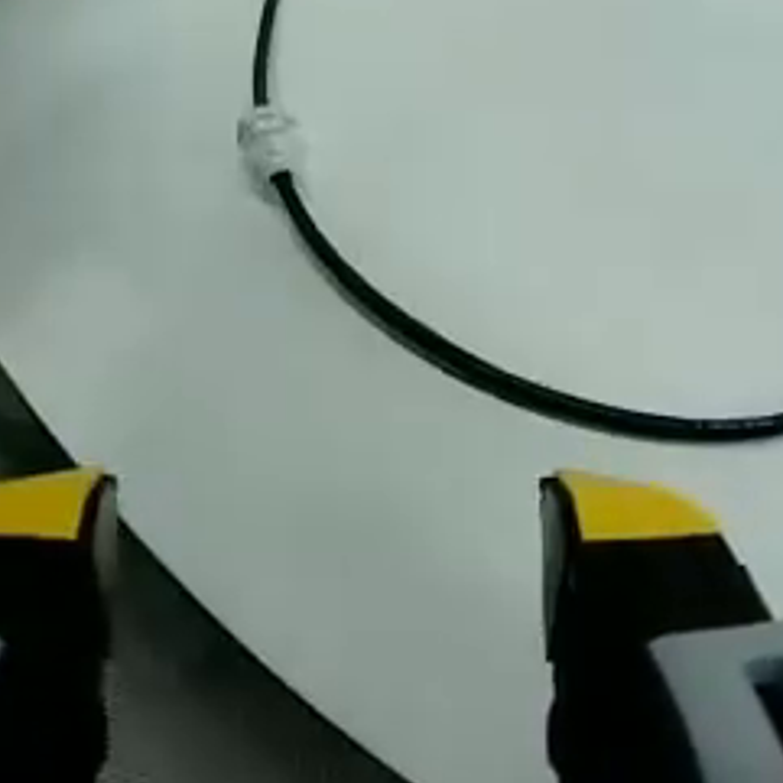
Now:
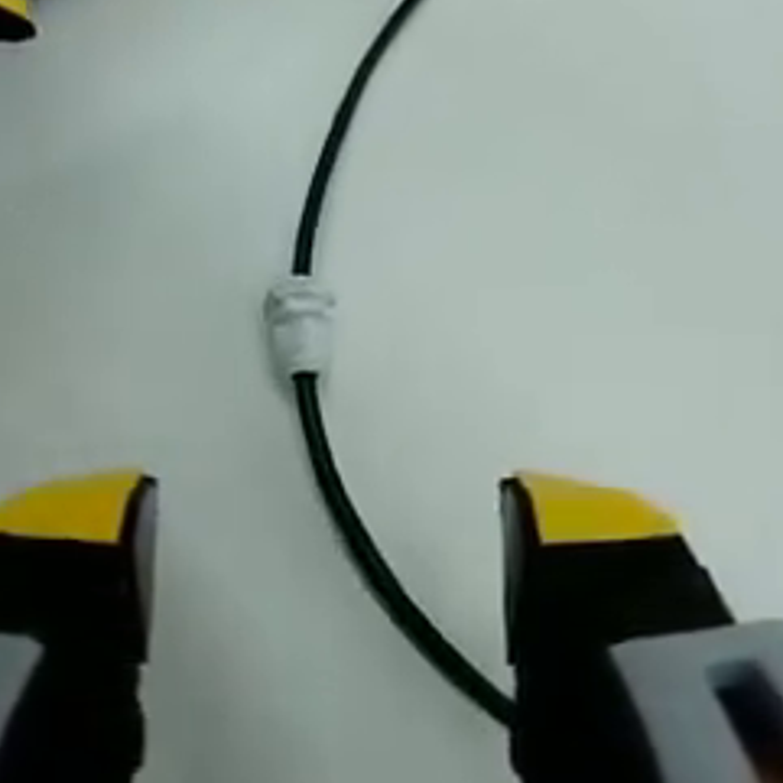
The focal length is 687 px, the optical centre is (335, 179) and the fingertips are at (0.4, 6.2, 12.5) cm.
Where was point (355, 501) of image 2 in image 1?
[345, 257]
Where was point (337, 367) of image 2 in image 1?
[307, 168]
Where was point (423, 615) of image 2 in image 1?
[425, 325]
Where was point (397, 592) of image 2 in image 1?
[399, 316]
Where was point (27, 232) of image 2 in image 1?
[22, 166]
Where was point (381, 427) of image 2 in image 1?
[351, 200]
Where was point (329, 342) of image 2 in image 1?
[297, 148]
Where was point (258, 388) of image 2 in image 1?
[241, 203]
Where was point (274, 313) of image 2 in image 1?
[245, 137]
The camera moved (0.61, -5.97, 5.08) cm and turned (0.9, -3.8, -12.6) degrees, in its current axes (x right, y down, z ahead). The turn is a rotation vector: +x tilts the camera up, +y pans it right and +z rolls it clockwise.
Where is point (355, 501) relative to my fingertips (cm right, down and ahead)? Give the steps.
Match in image 1: (345, 257)
Lens distortion: too large to triangulate
Depth ≈ 18.4 cm
Right of the camera ≈ 0.6 cm
Down from the camera ≈ 9.4 cm
Offset = (right, down, depth) - fingertips = (0.6, 9.4, 18.4) - (0.4, 6.2, 12.5) = (0.2, 3.2, 5.9) cm
If I closed now, would that point be between the fingertips? no
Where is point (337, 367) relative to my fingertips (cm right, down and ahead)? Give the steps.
Match in image 1: (307, 168)
Lens distortion: small
With the camera's turn undone = (307, 168) rotated by (-0.9, 3.8, 12.6) degrees = (354, 178)
Disparity in y = 178 - 367 = -189 px
Pixels from centre = 178 - 179 = -1 px
Depth = (focal length × move down - pixels from centre × move ahead) / disparity = (687 × (-5.97) - (-1) × 5.08) / (-189) = (-4101.39 - (-5.08)) / (-189) = -4096.31 / (-189) = 21.7 cm
Right of the camera ≈ 0.0 cm
Down from the camera ≈ 6.1 cm
Offset = (right, down, depth) - fingertips = (0.0, 6.1, 21.7) - (0.4, 6.2, 12.5) = (-0.4, -0.1, 9.2) cm
If I closed now, would that point be between the fingertips? no
